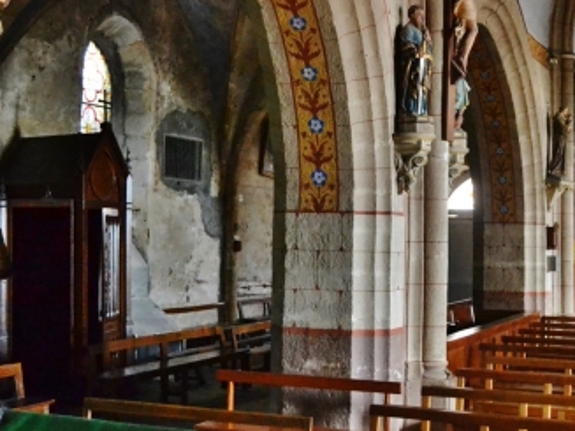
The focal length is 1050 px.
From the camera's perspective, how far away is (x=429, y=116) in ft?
27.3

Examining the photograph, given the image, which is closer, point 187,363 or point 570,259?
point 187,363

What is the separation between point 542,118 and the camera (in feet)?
47.9

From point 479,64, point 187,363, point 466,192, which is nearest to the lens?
point 187,363

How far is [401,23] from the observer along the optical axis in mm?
8657

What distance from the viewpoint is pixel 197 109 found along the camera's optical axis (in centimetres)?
1466

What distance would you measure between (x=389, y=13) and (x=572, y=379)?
323cm

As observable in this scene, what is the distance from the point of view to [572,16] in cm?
1545

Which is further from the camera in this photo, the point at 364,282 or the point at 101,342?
the point at 101,342

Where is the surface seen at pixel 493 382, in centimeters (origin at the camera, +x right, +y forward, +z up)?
(157, 809, -127)

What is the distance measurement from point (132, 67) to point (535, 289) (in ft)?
20.0

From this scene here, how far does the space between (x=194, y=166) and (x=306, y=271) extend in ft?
22.3

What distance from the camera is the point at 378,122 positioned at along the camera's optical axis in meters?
8.10

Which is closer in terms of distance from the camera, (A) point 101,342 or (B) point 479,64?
(A) point 101,342

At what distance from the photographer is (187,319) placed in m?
14.3

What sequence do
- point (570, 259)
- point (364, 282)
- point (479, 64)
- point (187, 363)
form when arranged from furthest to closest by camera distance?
point (570, 259), point (479, 64), point (187, 363), point (364, 282)

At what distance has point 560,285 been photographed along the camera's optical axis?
1544cm

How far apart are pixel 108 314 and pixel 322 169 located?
12.7ft

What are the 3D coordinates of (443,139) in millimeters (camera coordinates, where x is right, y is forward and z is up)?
(1377, 9196, 665)

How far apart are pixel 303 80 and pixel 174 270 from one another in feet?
21.6

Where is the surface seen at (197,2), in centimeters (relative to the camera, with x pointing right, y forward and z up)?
(-121, 1413, 288)

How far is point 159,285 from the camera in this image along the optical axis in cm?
1389

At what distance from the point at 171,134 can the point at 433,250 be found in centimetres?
595
